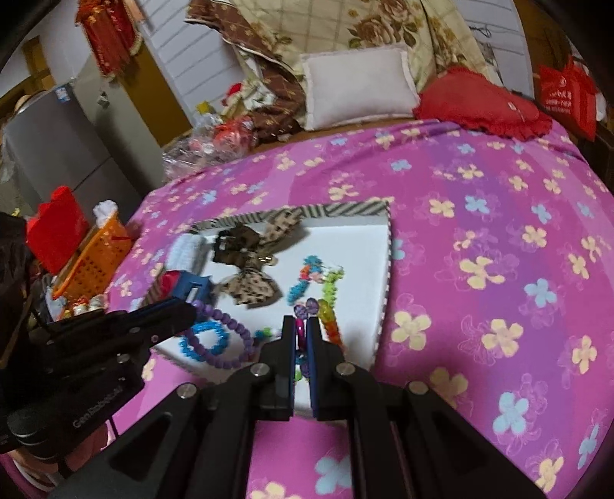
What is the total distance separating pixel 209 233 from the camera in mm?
395

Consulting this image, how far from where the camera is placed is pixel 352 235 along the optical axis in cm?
27.7

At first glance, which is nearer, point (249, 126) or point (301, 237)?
point (301, 237)

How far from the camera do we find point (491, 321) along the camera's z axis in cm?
14.8

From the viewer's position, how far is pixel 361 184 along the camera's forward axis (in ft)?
1.14

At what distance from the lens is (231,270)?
31.6 cm

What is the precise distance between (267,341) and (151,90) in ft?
4.85

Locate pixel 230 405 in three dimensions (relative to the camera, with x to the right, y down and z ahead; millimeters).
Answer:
(-20, 43, 60)

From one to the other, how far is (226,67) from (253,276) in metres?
1.10

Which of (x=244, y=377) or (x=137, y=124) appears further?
(x=137, y=124)

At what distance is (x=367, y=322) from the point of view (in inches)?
7.86

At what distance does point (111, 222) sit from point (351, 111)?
31.44 inches

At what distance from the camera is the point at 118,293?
423 millimetres

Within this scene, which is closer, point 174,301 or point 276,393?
point 276,393

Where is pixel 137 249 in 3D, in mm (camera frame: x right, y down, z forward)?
(-435, -37, 540)

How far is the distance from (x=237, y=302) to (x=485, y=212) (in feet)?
1.07

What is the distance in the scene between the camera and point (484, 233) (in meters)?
0.20

